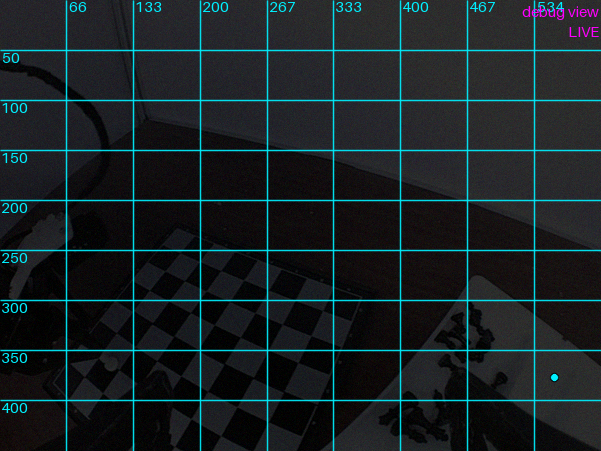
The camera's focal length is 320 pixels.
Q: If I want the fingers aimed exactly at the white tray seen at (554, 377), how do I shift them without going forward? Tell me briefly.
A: Correction is 28.6cm right and 18.0cm down.
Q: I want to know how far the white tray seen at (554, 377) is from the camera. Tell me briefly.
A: Estimated at 25.9cm.
